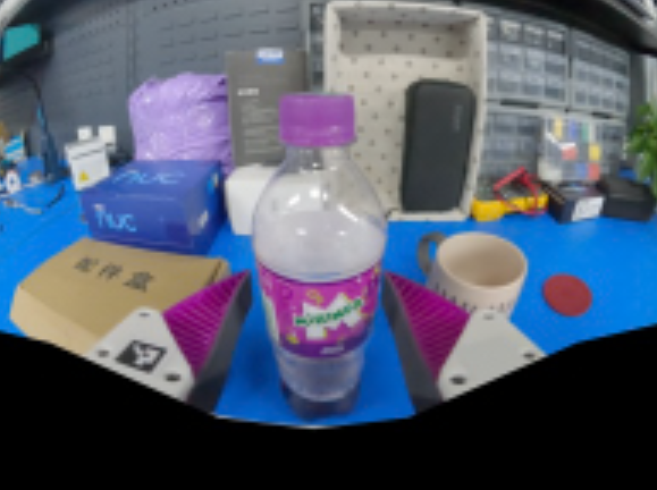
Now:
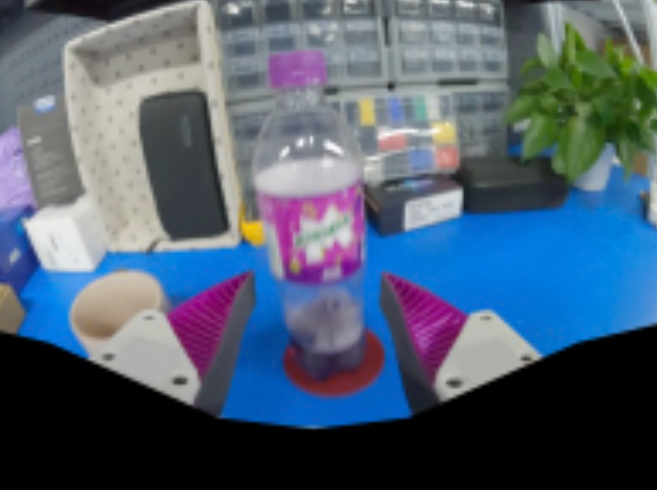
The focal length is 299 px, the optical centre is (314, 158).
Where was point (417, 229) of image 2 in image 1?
[577, 221]
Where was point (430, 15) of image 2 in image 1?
[592, 60]
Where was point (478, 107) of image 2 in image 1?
[608, 136]
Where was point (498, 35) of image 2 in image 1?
[625, 83]
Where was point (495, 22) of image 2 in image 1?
[624, 72]
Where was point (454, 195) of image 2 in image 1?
[598, 200]
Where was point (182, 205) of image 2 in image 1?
[431, 181]
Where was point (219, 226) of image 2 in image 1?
[452, 202]
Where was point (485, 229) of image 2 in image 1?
[612, 228]
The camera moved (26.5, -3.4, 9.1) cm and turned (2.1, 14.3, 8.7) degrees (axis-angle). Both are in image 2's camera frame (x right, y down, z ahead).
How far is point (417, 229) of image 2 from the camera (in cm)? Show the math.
Same point in image 1: (577, 221)
Lens distortion: too large to triangulate
Estimated depth ≈ 41.0 cm
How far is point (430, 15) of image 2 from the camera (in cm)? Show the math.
Same point in image 1: (592, 60)
Lens distortion: too large to triangulate
Estimated depth ≈ 45.7 cm
